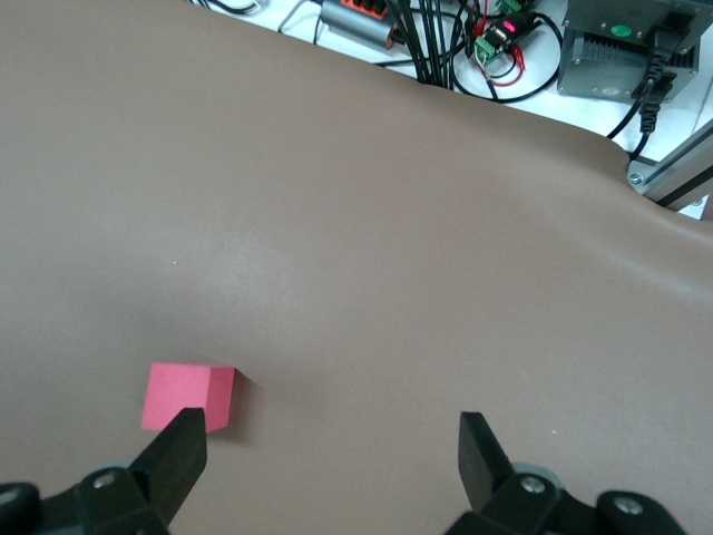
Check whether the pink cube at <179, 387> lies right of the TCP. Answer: no
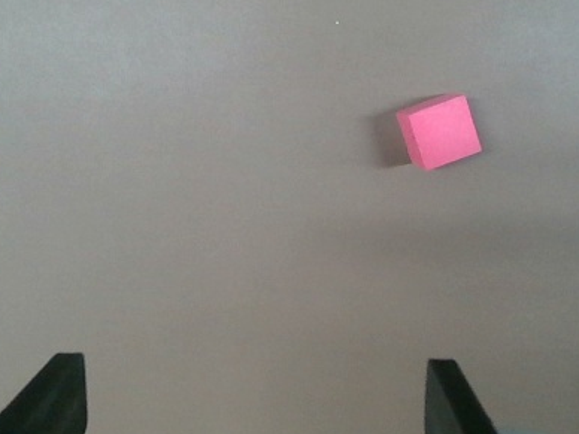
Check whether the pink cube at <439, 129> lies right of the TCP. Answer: yes
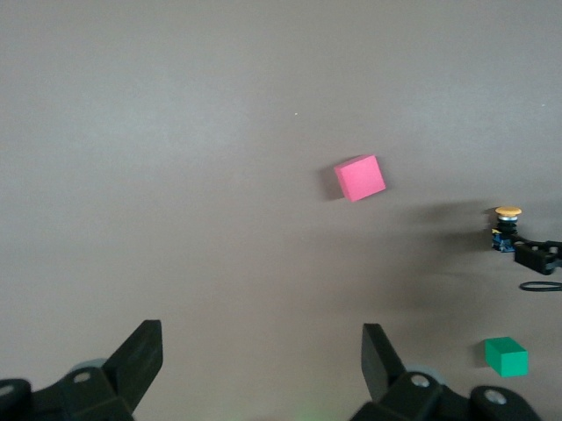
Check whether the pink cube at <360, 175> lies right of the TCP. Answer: yes
